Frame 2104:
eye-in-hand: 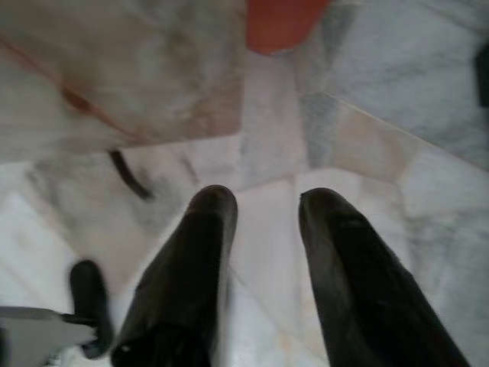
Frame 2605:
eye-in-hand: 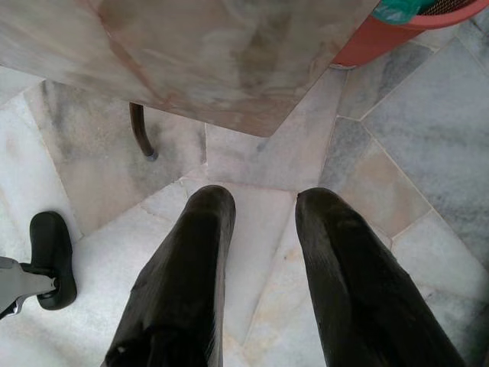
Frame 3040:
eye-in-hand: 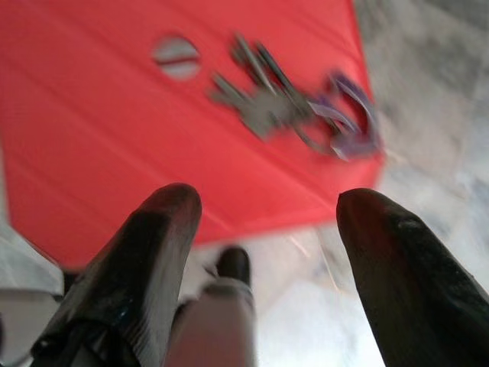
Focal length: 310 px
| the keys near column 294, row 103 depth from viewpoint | 19.7 cm |
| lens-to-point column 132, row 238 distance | 6.4 cm |
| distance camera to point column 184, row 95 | 19.9 cm |
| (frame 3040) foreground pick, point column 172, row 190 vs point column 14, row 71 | point column 172, row 190 |
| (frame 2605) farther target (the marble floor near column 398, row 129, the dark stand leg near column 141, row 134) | the marble floor |
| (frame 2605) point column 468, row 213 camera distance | 65.2 cm |
